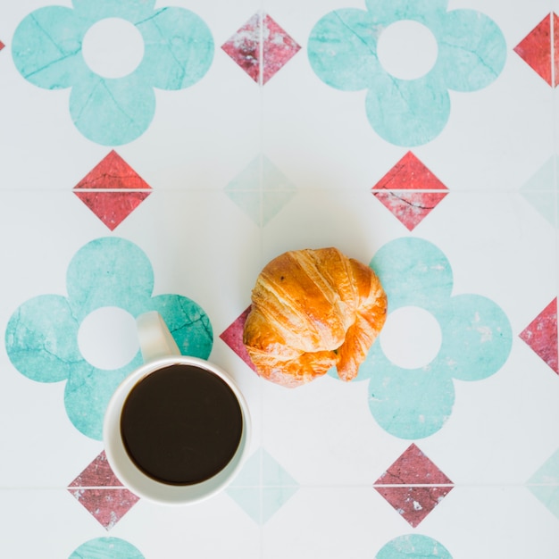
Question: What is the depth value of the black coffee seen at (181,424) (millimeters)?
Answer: 540

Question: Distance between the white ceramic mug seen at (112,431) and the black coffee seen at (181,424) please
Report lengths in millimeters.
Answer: 41

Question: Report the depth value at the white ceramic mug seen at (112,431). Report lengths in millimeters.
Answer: 534

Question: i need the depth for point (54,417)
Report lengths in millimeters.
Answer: 607

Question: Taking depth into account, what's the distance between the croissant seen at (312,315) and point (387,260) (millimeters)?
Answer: 91

